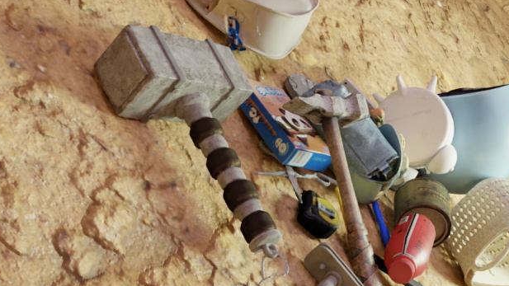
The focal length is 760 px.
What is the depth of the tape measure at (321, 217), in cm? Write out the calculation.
Edges: (299, 201), (337, 230)
Actual size: about 6.3 cm
Size in pixels = sqrt((337 - 299)^2 + (230 - 201)^2) = 48 px
Distance from the camera = focal length * actual size / size in pixels = 760 * 6.3 / 48 = 99.8 cm
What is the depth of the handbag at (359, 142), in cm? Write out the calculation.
Edges: (307, 80), (373, 202)
Actual size: about 20.6 cm
Size in pixels = sqrt((373 - 307)^2 + (202 - 80)^2) = 139 px
Distance from the camera = focal length * actual size / size in pixels = 760 * 20.6 / 139 = 112.6 cm
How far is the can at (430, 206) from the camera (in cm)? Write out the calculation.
Edges: (434, 179), (434, 246)
Actual size: about 10.4 cm
Size in pixels = 246 - 179 = 67 px
Distance from the camera = focal length * actual size / size in pixels = 760 * 10.4 / 67 = 118.0 cm
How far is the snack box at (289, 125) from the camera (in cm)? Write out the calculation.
Edges: (255, 85), (324, 171)
Actual size: about 15.3 cm
Size in pixels = sqrt((324 - 255)^2 + (171 - 85)^2) = 110 px
Distance from the camera = focal length * actual size / size in pixels = 760 * 15.3 / 110 = 105.7 cm
